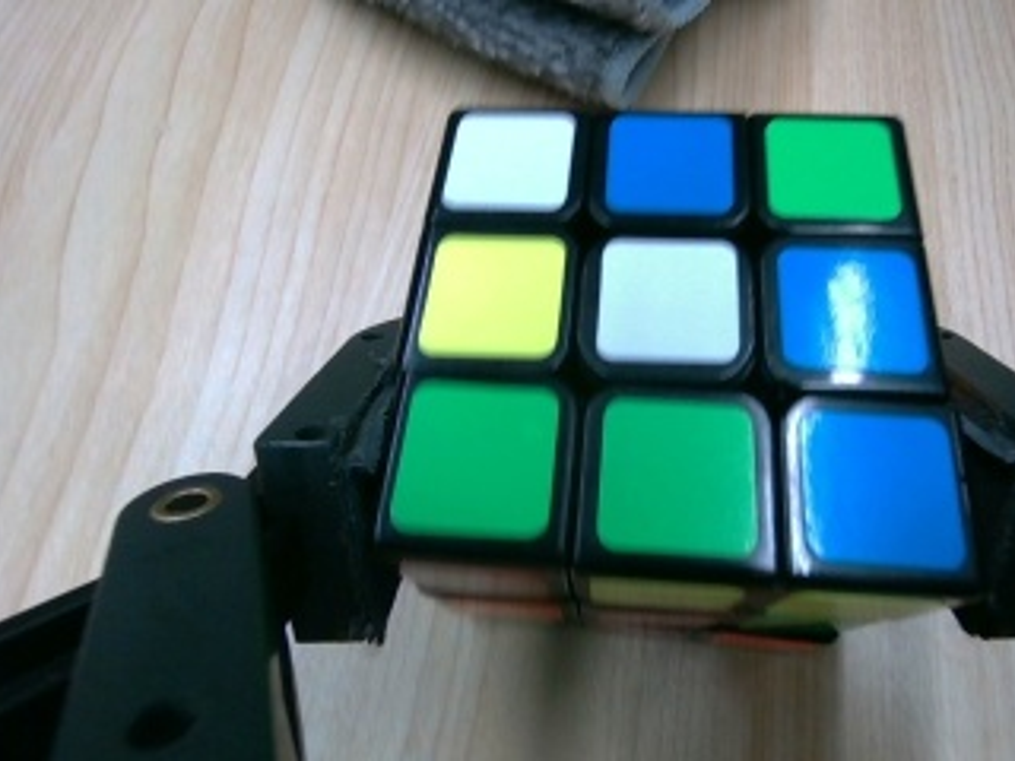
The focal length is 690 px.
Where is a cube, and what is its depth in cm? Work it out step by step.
Position in the image: (674, 318)
Edges: (397, 374), (942, 384)
Size in pixels = sqrt((942 - 397)**2 + (384 - 374)**2) = 545 px
Actual size ~ 5.6 cm
Depth = focal length * actual size / size in pixels = 690 * 5.6 / 545 = 7.1 cm
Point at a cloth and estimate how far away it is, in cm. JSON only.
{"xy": [563, 33], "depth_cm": 14.4}
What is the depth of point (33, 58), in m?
0.175
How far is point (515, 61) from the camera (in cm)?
15.2
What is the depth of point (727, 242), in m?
0.078
